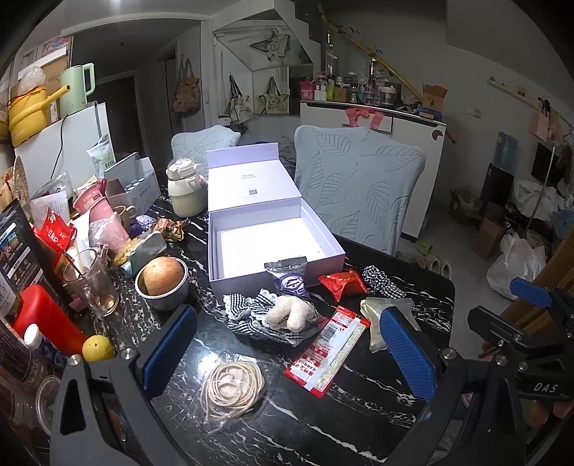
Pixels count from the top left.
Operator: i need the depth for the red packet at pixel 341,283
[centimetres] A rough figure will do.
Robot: 34 cm
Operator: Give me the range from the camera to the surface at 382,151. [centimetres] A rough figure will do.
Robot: 61 cm
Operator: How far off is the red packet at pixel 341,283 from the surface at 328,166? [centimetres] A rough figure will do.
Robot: 48 cm
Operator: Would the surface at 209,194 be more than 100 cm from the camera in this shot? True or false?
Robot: false
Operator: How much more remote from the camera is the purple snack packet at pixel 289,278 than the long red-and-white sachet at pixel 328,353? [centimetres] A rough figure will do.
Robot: 4 cm
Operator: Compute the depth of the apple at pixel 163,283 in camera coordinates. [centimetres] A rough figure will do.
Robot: 29 cm
